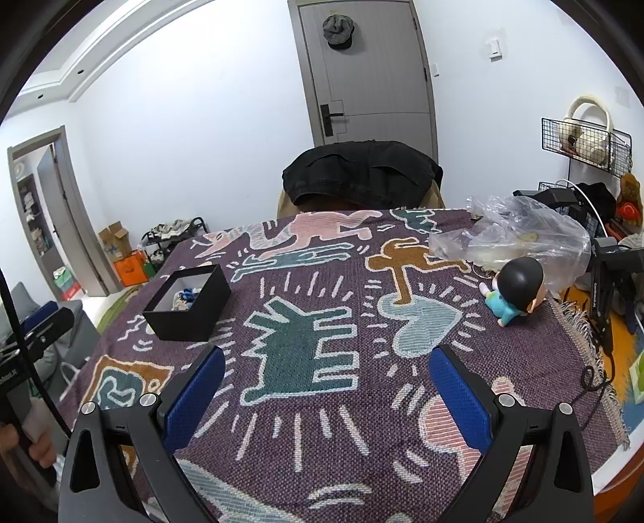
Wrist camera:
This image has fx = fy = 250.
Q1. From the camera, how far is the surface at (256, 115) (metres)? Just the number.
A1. 1.427

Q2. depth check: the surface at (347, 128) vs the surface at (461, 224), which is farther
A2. surface at (347, 128)

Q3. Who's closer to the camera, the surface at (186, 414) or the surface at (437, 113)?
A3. surface at (186, 414)

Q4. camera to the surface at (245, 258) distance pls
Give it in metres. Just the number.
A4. 0.509

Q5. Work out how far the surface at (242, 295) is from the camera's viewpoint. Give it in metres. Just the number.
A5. 0.399

